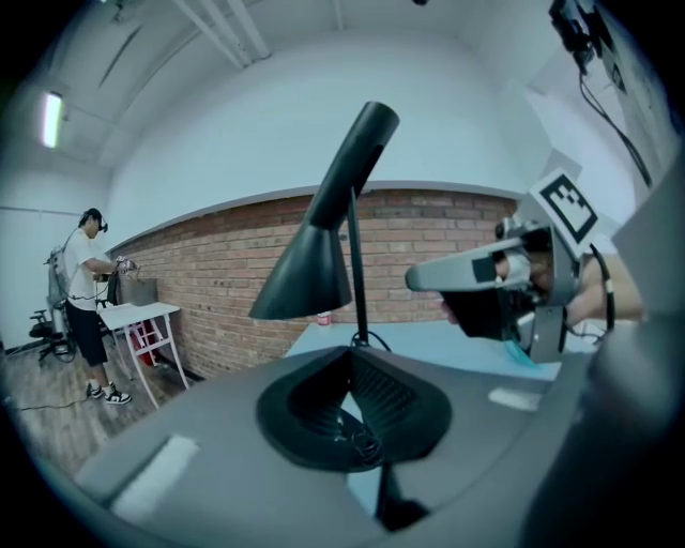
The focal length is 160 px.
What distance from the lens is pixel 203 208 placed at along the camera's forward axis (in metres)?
0.732

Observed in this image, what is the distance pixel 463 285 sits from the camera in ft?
0.305

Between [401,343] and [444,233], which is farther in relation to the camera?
[444,233]

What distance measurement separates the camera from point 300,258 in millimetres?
153

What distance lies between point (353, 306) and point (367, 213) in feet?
1.551

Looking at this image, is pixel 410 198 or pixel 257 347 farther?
pixel 257 347

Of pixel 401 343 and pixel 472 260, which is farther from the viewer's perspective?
pixel 401 343

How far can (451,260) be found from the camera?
9.8 cm

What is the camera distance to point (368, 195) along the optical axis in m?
0.756

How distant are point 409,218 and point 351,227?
2.298 ft

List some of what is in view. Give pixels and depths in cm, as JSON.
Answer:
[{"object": "lamp", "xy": [313, 269], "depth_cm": 15.2}]

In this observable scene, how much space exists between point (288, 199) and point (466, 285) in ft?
2.932

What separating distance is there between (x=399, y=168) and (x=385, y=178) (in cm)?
8.0

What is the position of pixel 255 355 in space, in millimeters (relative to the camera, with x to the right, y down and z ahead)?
(-578, 558, 919)

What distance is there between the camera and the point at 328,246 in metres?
0.159

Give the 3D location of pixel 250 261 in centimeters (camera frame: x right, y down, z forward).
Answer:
(-53.2, -5.7, 86.1)

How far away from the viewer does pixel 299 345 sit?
60.4cm

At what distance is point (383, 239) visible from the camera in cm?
76.7
